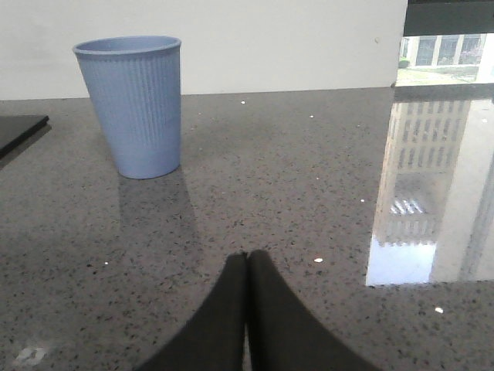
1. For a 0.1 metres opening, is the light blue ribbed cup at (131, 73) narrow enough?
yes
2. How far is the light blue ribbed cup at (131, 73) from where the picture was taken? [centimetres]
26.9 centimetres
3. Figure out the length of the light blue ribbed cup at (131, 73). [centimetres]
11.9 centimetres
